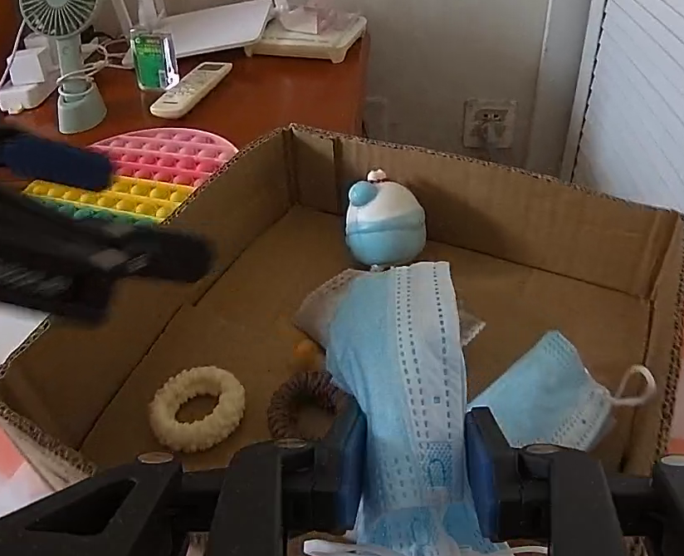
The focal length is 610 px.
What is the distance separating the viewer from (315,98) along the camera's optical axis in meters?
0.685

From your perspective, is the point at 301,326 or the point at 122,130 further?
the point at 122,130

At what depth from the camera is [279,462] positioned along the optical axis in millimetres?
94

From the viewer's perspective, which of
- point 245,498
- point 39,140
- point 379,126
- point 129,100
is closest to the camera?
point 245,498

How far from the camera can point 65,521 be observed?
0.074 m

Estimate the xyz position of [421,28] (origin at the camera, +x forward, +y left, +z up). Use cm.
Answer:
(88.2, -11.4, 37.8)

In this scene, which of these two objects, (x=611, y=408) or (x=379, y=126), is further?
(x=379, y=126)

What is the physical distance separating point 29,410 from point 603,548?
0.821ft

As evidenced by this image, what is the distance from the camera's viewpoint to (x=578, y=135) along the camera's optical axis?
90.0 cm

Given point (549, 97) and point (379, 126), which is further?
point (379, 126)

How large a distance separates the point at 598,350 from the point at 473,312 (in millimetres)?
72

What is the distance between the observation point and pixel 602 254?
33.0cm

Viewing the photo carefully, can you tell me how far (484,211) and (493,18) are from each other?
63.6 cm

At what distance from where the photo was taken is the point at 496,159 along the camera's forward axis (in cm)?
101.9

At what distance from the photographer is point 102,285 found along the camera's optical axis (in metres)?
0.159

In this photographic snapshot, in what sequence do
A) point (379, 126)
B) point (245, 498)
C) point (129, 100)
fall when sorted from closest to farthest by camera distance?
point (245, 498)
point (129, 100)
point (379, 126)

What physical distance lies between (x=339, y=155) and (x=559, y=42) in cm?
64.9

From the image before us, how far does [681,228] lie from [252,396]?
0.235 meters

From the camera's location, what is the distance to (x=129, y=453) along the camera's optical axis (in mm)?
275

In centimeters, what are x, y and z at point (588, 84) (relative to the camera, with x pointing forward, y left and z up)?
(83.7, -36.2, 29.0)

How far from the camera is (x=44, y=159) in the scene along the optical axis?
9.29 inches

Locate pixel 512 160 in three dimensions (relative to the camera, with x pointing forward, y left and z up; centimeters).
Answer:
(101.9, -28.9, 20.1)

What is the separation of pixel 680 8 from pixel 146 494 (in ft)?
2.190
